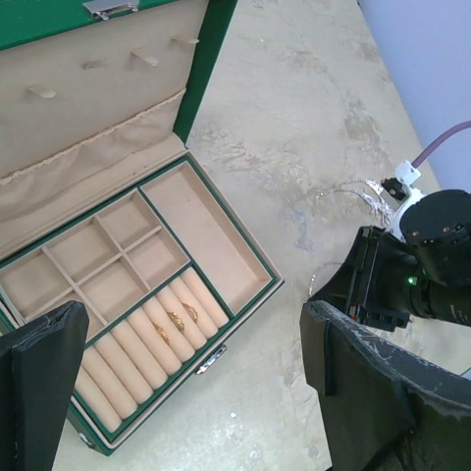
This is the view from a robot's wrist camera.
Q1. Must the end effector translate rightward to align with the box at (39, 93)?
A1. No

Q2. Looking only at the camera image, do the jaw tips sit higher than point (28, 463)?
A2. Yes

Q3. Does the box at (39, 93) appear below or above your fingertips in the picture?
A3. Above

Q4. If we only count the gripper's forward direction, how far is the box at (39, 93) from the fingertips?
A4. 14.0 centimeters

